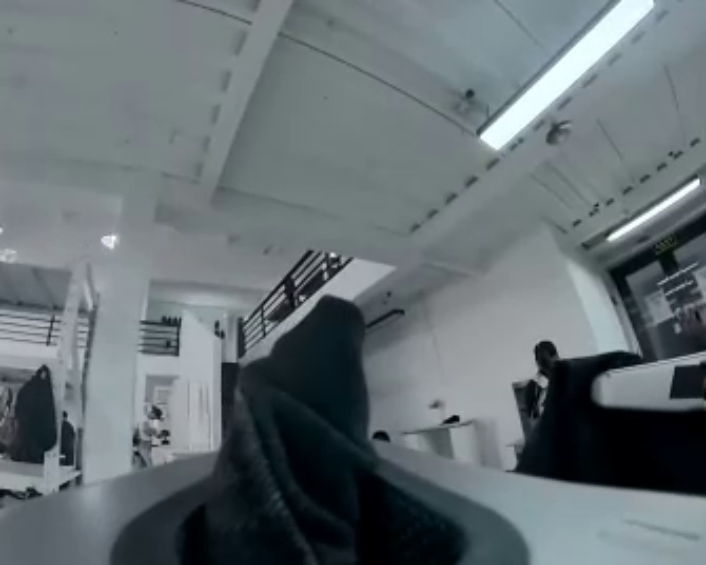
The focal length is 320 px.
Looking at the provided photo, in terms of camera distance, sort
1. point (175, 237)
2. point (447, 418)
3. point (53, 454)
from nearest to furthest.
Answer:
point (53, 454), point (447, 418), point (175, 237)

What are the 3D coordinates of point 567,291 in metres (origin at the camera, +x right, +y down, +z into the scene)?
(2.237, 0.093, 3.044)

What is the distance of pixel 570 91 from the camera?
1.80 meters

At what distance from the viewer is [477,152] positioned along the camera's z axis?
228.7cm

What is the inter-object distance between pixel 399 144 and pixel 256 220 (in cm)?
116.4

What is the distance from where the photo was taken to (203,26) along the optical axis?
1162 mm

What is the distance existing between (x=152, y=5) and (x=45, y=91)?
2.712ft

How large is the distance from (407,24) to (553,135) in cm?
109.7

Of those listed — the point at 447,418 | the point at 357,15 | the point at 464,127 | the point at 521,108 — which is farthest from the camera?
the point at 447,418

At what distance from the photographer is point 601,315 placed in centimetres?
324.5

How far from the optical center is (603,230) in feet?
12.27

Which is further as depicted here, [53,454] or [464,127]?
[464,127]

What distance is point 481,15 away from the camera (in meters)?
1.34

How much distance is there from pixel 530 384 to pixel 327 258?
3392 millimetres

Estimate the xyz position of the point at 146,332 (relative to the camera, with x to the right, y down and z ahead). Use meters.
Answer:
(-4.764, 1.164, 6.405)

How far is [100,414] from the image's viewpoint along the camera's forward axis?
115.0 centimetres

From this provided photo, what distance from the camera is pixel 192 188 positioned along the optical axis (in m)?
2.00

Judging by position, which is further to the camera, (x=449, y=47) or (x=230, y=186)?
(x=230, y=186)

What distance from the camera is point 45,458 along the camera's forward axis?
66.9 centimetres

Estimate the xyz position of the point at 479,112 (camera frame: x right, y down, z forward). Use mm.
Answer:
(864, -1125, 1945)

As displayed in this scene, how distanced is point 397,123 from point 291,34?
0.87 meters

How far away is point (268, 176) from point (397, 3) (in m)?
1.38

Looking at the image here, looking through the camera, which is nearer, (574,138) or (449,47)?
(449,47)
